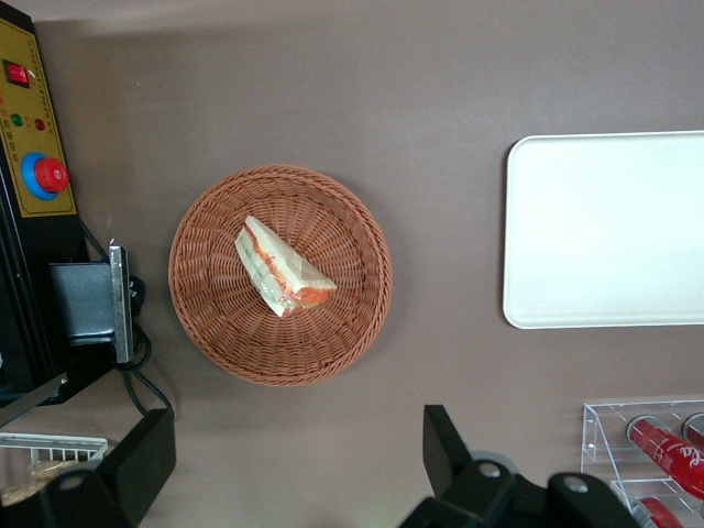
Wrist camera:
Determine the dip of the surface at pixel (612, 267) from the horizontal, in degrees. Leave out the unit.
0

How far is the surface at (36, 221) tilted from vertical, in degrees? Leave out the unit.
4

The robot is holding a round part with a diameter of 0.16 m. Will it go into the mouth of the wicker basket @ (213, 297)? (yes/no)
yes

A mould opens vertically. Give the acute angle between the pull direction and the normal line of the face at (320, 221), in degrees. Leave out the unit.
3

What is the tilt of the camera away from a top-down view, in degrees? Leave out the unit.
10

